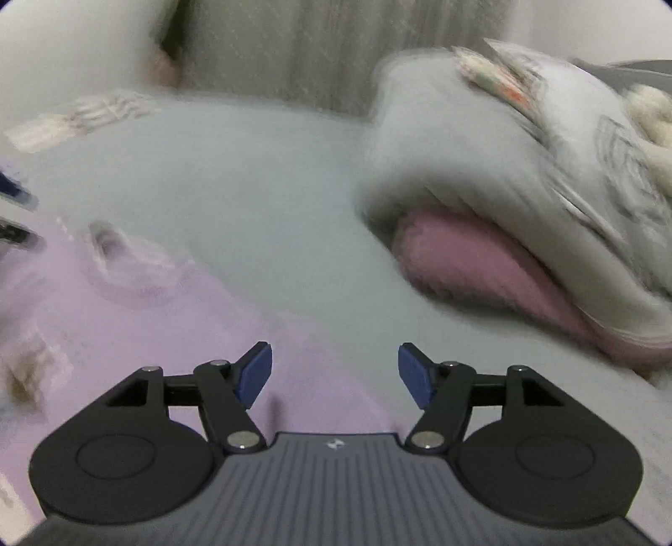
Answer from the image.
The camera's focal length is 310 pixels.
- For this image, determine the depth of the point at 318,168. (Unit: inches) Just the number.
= 21.4
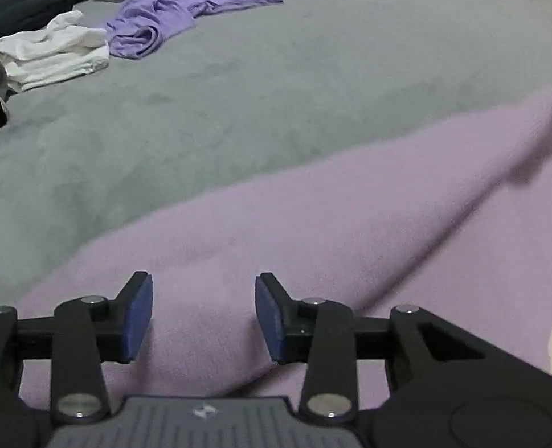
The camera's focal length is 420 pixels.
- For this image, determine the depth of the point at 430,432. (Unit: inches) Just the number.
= 2.2
